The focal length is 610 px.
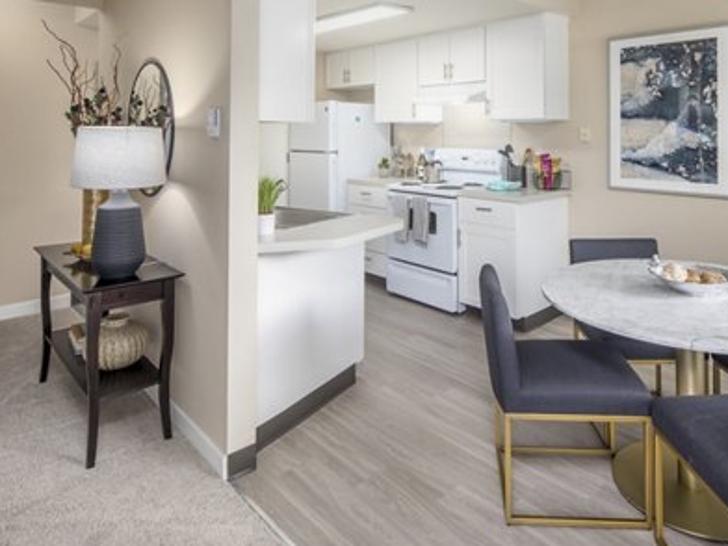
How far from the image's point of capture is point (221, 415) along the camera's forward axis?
8.34ft

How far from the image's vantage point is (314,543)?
6.89 ft

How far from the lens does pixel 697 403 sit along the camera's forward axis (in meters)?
1.84

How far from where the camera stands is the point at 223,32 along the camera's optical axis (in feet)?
7.86

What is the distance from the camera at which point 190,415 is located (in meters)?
2.84

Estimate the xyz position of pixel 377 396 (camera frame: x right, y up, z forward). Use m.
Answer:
(0.08, -0.65, 3.25)

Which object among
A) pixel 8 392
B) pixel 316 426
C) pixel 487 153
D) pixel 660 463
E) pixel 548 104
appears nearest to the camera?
pixel 660 463

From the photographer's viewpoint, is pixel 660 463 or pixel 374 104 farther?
pixel 374 104

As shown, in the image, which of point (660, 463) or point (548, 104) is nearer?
point (660, 463)

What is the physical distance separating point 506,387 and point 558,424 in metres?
0.94

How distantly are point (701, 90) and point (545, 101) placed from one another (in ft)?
3.34

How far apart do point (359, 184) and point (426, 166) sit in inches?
25.3

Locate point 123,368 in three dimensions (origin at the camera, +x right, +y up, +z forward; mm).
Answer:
(-1117, -446, 2977)

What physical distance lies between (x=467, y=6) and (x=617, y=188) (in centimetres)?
164

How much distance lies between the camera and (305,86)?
267 centimetres

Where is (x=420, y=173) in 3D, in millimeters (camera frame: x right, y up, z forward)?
(547, 943, 5675)

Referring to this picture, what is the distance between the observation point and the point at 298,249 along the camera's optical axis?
103 inches

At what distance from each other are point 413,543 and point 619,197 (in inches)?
120

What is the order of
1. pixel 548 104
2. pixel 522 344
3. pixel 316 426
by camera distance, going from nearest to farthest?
pixel 522 344, pixel 316 426, pixel 548 104

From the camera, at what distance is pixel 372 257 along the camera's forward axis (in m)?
5.67

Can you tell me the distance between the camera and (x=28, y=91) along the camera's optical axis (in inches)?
184

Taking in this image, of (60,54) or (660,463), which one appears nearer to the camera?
(660,463)

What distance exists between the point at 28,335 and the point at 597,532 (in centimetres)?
395
